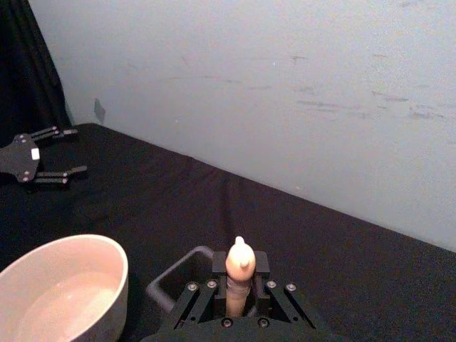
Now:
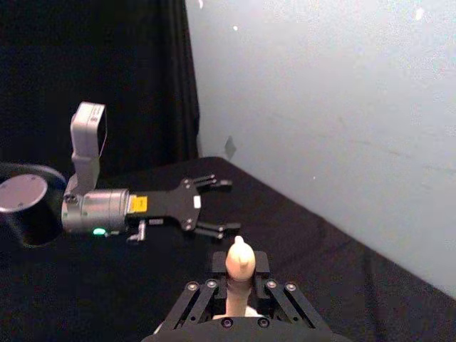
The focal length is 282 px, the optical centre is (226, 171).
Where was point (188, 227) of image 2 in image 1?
[25, 179]
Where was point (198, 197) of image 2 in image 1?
[36, 149]
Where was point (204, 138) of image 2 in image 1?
[72, 106]
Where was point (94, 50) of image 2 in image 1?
out of view
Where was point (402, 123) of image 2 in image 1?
[227, 52]
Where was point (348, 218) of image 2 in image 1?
[210, 151]
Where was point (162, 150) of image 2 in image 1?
[24, 126]
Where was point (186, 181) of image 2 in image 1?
[21, 136]
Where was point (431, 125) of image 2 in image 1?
[246, 49]
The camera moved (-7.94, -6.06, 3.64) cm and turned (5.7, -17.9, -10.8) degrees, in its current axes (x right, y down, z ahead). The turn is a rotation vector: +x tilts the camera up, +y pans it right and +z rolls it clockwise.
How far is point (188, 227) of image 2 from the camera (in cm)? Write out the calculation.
Match in image 1: (25, 179)
Lens distortion: small
Corrected for the turn = (25, 179) rotated by (-5.7, 17.9, 10.8) degrees = (135, 179)
Shift in x = 135 - 188 = -53 px
Pixels from centre = 135 - 226 = -91 px
Depth = (focal length * move right - pixels from centre * move ahead) / shift = (282 * (-7.94) - (-91) * 3.64) / (-53) = (-2239.08 - (-331.24)) / (-53) = -1907.84 / (-53) = 36.0 cm
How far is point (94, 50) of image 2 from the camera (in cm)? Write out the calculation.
Match in image 1: out of view, so can't triangulate
Estimated depth: about 81.0 cm
